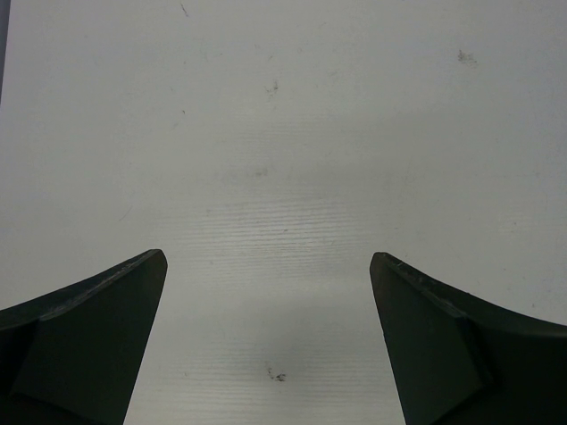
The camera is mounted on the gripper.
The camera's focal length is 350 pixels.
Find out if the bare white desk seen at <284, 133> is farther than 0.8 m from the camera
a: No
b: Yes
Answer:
a
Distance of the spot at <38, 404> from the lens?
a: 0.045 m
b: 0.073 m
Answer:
b
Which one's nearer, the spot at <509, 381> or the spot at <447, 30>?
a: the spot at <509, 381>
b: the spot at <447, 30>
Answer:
a
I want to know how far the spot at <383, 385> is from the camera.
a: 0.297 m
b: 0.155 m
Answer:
a
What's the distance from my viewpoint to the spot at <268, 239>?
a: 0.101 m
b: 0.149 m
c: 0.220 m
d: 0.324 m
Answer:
d
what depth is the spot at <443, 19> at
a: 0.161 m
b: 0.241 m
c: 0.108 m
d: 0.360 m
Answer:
d
